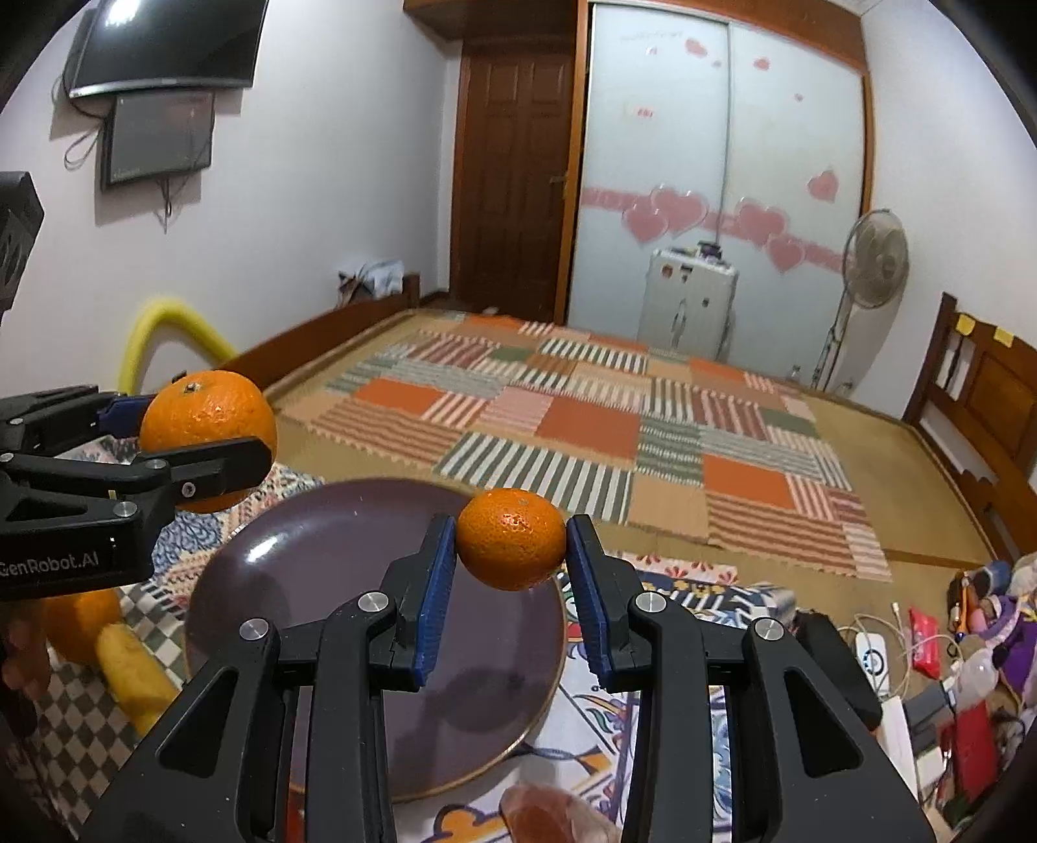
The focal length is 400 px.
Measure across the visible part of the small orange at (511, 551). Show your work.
Physical size: about 3.1 cm
Edge pixels: (511, 488), (511, 591)
Apparent size = 591 - 488 = 103 px
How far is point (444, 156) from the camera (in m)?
2.30
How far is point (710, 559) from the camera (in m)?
0.47
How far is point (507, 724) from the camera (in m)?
0.13
